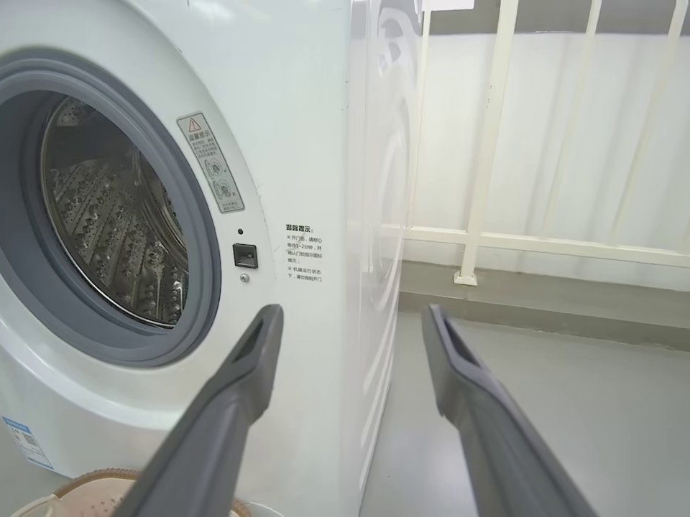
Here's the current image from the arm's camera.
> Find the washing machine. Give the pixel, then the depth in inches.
(302,136), 9.4 in
